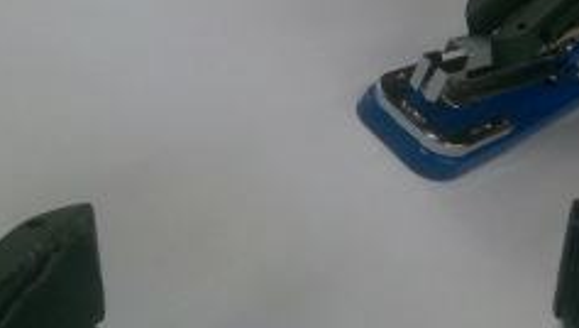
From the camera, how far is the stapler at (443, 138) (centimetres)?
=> approx. 22.4 centimetres
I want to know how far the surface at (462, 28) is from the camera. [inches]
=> approx. 13.0 inches
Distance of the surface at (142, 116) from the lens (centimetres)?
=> approx. 21.9 centimetres
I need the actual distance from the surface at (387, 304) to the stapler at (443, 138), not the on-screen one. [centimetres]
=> approx. 7.9 centimetres
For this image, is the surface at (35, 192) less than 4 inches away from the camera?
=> no
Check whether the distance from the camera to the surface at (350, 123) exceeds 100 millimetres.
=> yes
